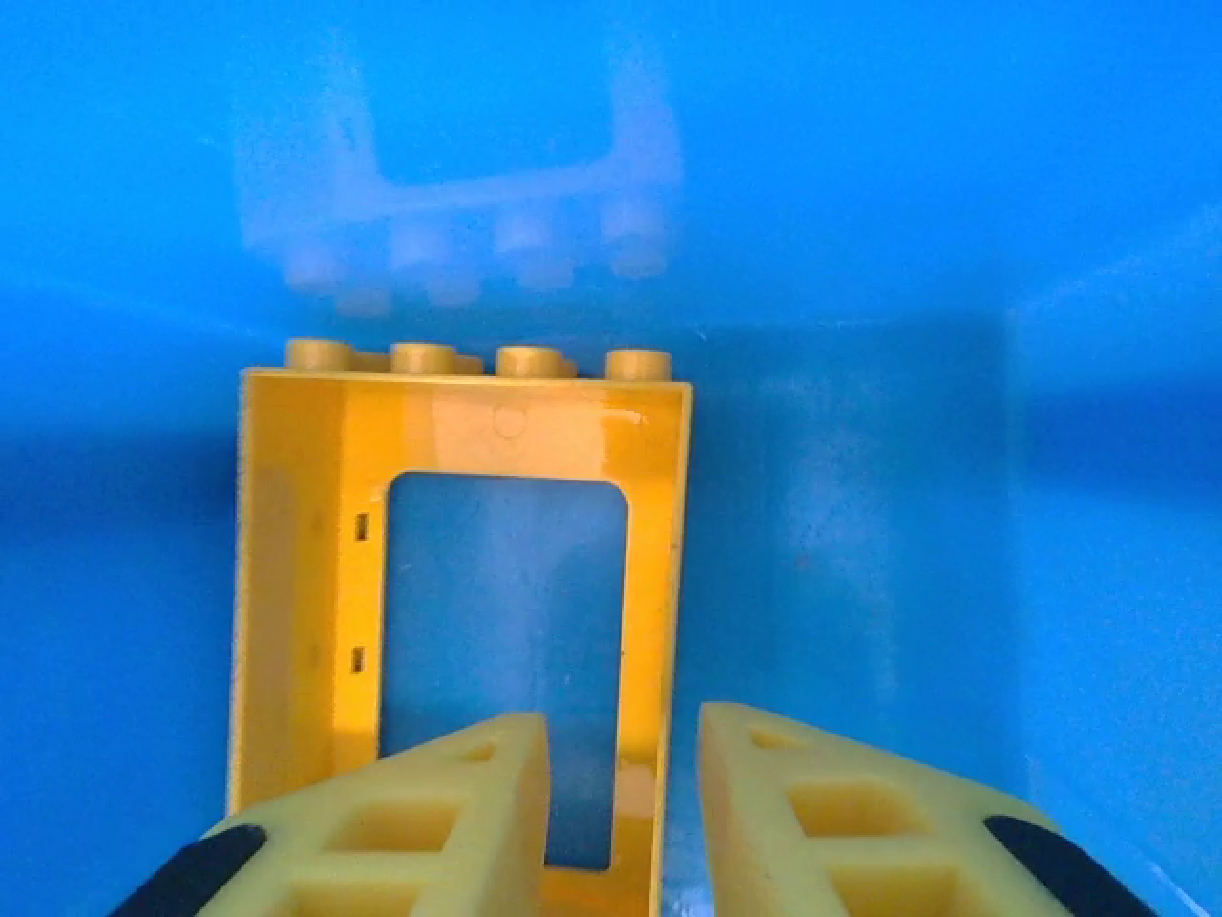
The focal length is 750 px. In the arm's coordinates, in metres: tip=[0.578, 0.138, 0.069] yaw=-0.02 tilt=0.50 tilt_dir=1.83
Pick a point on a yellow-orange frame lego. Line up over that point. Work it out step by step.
Yellow-orange frame lego: pixel (461, 575)
Spot straight below the gripper: (654, 665)
Offset right in the image: about -0.035 m
Offset up in the image: about 0.016 m
Image right, in the arm's axes = (cos(yaw), sin(yaw)) = (cos(-0.02), sin(-0.02)) = (1.000, -0.020)
Image up, in the arm's axes = (-sin(yaw), cos(yaw)) = (0.020, 1.000)
Move = offset right * image right + offset up * image up = -0.035 * (1.000, -0.020) + 0.016 * (0.020, 1.000) = (-0.035, 0.017) m
New position = tip + move = (0.578, 0.138) + (-0.035, 0.017) = (0.543, 0.155) m
Distance to move = sqrt((-0.035)^2 + 0.017^2) = 0.039 m
Lined up before the move (within 0.02 m)? 0.039 >= 0.02, so no
